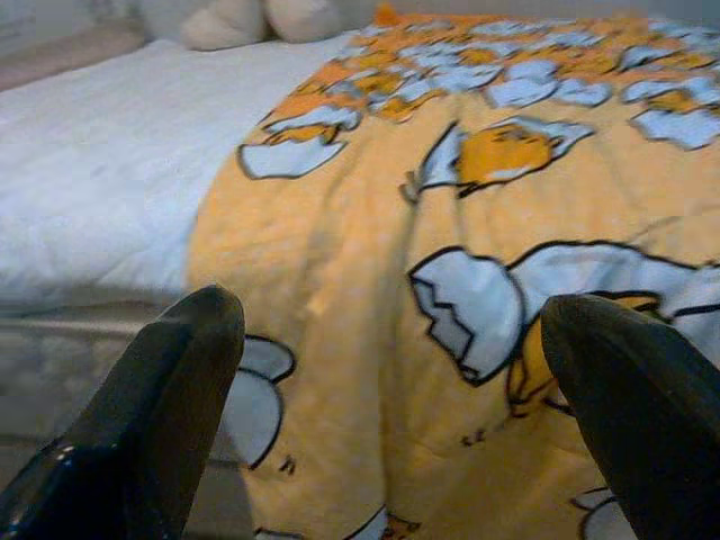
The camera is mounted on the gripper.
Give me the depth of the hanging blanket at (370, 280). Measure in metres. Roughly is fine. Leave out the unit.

0.41

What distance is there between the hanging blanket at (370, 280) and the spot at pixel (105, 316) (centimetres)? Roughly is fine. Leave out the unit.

31

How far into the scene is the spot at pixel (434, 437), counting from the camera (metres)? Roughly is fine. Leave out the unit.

0.40

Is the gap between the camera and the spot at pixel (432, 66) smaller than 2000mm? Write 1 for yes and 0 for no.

1

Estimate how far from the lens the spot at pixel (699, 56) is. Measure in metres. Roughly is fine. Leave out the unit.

0.77

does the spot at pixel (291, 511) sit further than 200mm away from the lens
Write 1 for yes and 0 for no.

1

